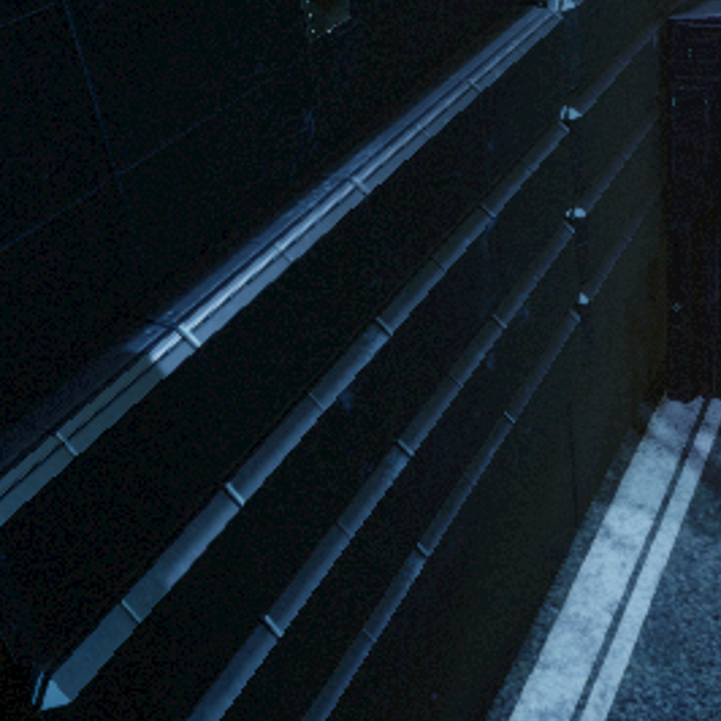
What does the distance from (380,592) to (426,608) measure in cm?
81

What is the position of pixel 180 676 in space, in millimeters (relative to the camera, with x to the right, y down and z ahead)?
(-869, 1420, 4218)

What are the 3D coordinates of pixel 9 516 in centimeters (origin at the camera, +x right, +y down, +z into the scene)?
(-128, 55, 310)

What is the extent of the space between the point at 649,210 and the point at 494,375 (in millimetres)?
3993

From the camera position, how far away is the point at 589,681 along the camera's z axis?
29.9ft

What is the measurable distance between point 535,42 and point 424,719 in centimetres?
529

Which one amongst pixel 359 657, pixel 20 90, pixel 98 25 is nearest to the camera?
pixel 20 90

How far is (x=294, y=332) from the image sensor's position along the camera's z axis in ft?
14.5

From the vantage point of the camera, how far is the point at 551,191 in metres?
7.19

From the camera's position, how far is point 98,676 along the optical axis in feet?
12.2

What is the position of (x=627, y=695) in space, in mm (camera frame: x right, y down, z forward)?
(2277, 2893, 8988)

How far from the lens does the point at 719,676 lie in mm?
9060

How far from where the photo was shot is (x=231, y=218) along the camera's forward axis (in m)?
4.13

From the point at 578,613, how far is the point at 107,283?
24.4ft

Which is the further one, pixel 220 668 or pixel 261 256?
pixel 220 668

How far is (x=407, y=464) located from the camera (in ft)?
19.3

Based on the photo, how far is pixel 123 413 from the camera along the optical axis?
3488 millimetres

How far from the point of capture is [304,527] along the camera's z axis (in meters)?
4.92

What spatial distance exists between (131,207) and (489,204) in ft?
11.2

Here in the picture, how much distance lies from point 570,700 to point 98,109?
24.7 ft

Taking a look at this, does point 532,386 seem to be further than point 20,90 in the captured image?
Yes

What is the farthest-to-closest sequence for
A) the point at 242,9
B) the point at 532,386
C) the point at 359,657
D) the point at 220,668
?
the point at 532,386 → the point at 359,657 → the point at 220,668 → the point at 242,9
